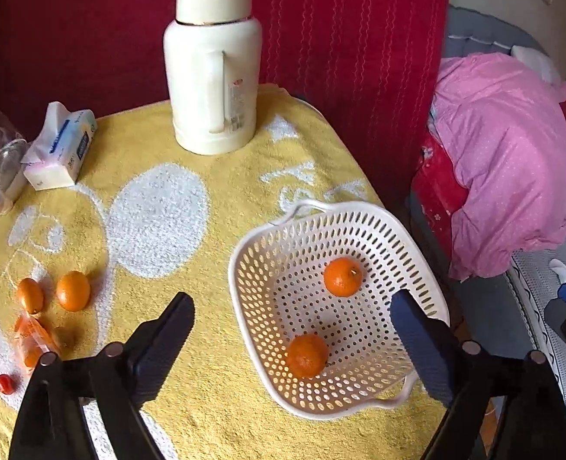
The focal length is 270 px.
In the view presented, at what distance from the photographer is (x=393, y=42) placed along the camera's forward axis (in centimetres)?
70.3

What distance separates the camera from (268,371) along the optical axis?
0.170 m

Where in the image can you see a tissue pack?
(60, 151)

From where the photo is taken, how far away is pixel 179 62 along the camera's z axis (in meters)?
0.236

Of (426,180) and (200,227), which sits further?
(426,180)

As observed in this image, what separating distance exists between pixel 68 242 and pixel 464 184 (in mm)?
1191

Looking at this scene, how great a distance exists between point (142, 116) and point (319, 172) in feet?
1.002

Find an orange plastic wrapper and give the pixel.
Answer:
(33, 341)

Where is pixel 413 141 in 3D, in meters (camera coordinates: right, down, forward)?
(0.574, -0.386, 1.021)

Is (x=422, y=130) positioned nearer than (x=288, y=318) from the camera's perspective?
No

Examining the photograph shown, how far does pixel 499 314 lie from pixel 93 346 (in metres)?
1.241

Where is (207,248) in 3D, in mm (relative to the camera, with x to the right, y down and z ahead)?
(-82, 20, 278)

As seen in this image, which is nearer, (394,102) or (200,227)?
(200,227)

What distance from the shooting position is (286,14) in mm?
601

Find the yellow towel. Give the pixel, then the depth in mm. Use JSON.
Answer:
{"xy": [217, 423], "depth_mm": 189}

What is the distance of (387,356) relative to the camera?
8.49 inches

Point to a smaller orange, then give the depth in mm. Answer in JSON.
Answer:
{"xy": [342, 276], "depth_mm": 246}

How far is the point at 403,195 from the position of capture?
1241 millimetres

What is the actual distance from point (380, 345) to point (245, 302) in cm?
14.3

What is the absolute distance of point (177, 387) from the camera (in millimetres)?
201

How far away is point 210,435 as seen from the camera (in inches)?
7.14

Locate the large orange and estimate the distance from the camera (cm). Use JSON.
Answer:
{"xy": [307, 355], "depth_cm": 19.8}

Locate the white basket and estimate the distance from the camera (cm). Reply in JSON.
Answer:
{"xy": [252, 246], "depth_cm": 21.9}
